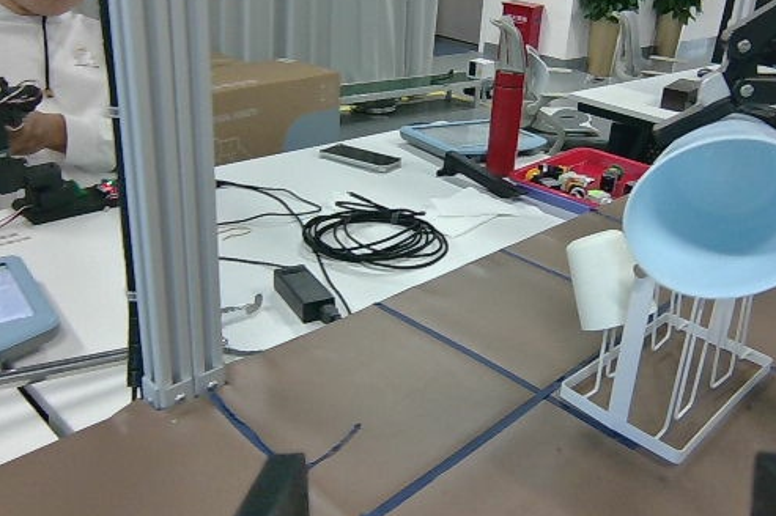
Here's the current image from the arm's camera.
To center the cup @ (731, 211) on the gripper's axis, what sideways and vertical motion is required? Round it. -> Right by 11cm, up by 3cm.
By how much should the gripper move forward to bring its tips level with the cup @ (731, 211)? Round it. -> 22cm.
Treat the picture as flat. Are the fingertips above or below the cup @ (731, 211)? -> Below.
